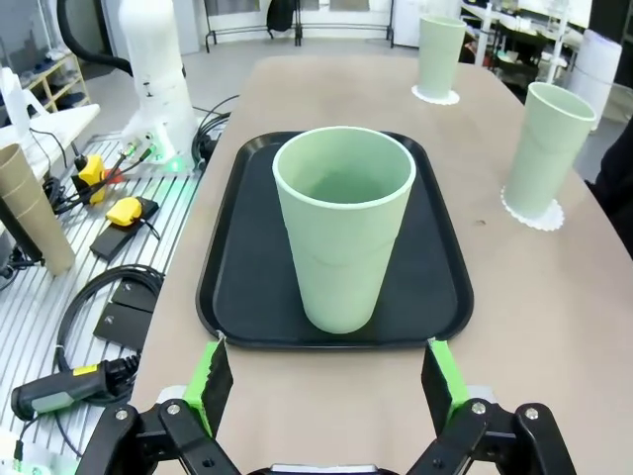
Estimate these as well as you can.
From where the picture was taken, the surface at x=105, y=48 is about 3.63 m away.
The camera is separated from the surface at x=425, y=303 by 0.33 m.
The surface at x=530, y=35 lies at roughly 2.03 m from the camera.
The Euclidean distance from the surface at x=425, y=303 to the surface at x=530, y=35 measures 2.81 m.
